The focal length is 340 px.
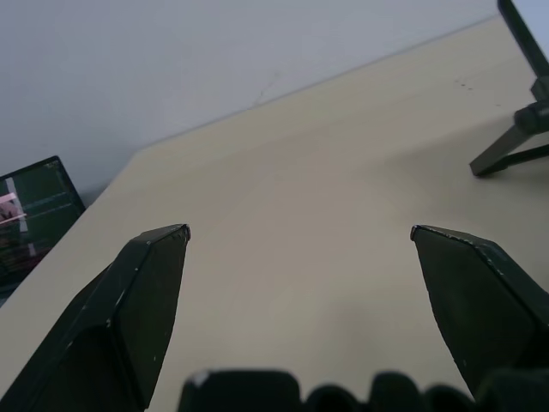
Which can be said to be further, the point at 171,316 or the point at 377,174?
the point at 377,174

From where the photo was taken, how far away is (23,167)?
0.711 m

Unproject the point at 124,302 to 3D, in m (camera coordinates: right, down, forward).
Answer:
(-0.027, 0.017, 0.062)

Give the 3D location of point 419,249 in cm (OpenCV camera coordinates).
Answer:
(4.4, 1.3, 10.2)

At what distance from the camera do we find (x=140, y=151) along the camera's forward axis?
705 mm

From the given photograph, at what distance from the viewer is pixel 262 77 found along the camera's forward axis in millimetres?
662

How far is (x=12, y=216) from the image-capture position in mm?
700

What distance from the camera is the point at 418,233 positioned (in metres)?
0.103

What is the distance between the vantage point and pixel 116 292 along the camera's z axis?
6.3 cm

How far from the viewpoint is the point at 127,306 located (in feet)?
0.205

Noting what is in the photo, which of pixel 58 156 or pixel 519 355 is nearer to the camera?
pixel 519 355

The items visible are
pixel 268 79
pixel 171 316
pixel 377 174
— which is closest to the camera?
pixel 171 316

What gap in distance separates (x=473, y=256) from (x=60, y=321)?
3.32 inches

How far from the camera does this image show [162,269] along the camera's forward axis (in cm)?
8.0

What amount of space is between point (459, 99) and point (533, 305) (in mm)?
375

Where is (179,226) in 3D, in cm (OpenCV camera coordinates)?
(-2.8, 0.6, 10.2)

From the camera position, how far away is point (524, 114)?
0.179 m

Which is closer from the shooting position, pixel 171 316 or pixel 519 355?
pixel 519 355

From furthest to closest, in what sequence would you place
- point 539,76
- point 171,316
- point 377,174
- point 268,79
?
point 268,79 → point 377,174 → point 539,76 → point 171,316

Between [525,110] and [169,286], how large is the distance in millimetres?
200

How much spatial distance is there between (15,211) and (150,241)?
0.808 meters

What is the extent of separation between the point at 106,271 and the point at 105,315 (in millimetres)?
14

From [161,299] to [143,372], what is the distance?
0.052ft
